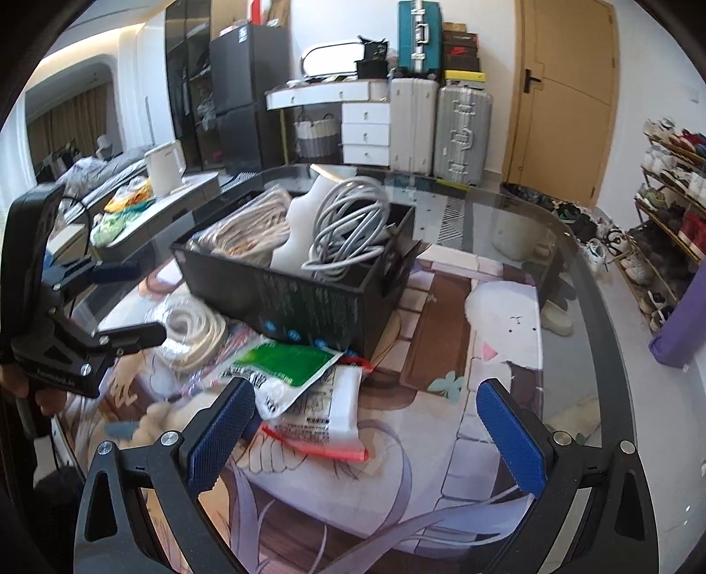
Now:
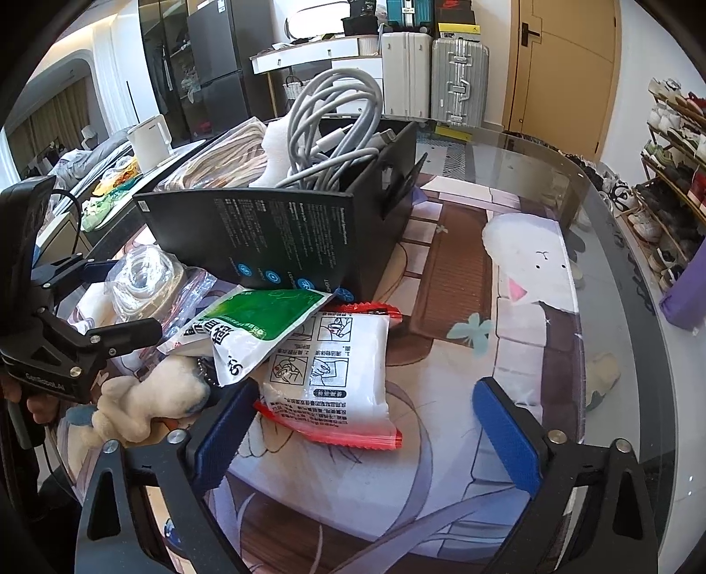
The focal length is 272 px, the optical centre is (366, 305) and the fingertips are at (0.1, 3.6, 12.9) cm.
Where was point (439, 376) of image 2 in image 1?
[420, 419]
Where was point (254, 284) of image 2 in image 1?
[276, 336]
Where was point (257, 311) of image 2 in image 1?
[282, 362]
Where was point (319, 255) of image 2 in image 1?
[335, 326]
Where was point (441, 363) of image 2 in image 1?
[422, 409]
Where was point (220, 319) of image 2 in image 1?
[256, 367]
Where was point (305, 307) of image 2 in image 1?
[321, 363]
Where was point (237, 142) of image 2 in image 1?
[263, 209]
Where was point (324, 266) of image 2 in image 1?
[338, 333]
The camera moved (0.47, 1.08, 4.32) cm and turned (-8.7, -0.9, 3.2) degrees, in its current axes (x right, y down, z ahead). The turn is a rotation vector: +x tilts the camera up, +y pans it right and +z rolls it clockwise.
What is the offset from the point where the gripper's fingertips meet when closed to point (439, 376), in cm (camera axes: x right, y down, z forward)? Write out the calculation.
Match in image 1: (420, 419)
Lens distortion: too large to triangulate
Estimated depth ≈ 12.4 cm
Right of the camera ≈ 3.5 cm
Down from the camera ≈ 3.4 cm
From the fingertips = (right, down, depth) - fingertips = (3.5, 3.4, 12.4) - (0.1, 3.6, 12.9) = (3.4, -0.2, -0.5) cm
Between the fingers? maybe
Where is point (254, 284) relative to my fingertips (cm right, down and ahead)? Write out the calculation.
Match in image 1: (276, 336)
Lens distortion: too large to triangulate
Estimated depth ≈ 15.6 cm
Right of the camera ≈ -6.9 cm
Down from the camera ≈ -1.3 cm
From the fingertips = (right, down, depth) - fingertips = (-6.9, -1.3, 15.6) - (0.1, 3.6, 12.9) = (-7.0, -4.9, 2.7) cm
Between the fingers? no
